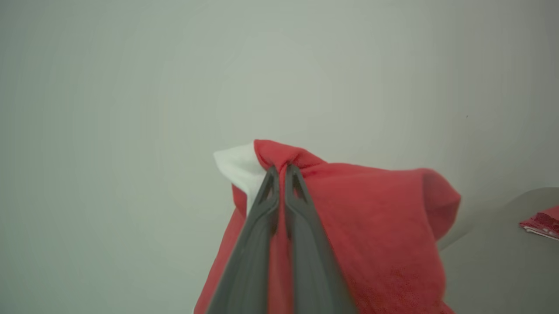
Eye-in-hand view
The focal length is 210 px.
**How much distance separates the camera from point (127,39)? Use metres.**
That's 0.355 metres.

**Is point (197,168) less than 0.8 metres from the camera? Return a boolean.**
True

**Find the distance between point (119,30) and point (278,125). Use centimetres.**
My estimate is 32.1 centimetres.

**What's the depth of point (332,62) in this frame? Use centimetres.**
Roughly 47.4 centimetres.

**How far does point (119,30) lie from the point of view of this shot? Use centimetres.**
Estimated at 35.0 centimetres.

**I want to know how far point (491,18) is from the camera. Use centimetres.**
That's 58.2 centimetres.

